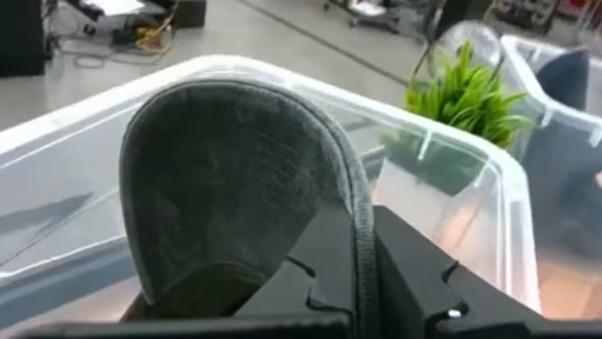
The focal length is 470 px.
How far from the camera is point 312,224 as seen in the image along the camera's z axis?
9.3 centimetres

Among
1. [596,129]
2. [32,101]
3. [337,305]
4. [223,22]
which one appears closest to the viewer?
[337,305]

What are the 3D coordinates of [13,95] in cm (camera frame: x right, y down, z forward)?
(-134.3, -34.7, 221.1)

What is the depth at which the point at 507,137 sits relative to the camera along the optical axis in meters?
0.356

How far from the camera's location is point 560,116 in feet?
1.105

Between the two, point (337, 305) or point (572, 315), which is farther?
point (572, 315)

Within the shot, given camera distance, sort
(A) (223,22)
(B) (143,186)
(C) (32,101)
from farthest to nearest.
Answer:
(A) (223,22), (C) (32,101), (B) (143,186)

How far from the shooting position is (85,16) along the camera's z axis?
3.006 m

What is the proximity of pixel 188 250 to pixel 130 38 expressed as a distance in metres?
3.235

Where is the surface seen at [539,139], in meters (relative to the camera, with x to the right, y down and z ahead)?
(0.190, -0.024, 0.363)

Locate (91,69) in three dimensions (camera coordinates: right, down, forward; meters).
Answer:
(-1.155, -0.553, 2.594)

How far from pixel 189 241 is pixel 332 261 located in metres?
0.091

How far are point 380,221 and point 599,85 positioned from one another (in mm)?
561

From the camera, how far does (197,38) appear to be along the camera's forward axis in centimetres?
334.3

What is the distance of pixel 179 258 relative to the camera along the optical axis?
159 millimetres

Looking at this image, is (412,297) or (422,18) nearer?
(412,297)

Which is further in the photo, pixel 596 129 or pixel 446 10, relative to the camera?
pixel 446 10

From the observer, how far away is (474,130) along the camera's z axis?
1.146ft

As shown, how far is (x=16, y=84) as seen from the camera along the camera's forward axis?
2306 mm

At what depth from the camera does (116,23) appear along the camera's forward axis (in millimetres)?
3034

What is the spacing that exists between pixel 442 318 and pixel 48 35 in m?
2.937

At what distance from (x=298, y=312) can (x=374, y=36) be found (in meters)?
4.409
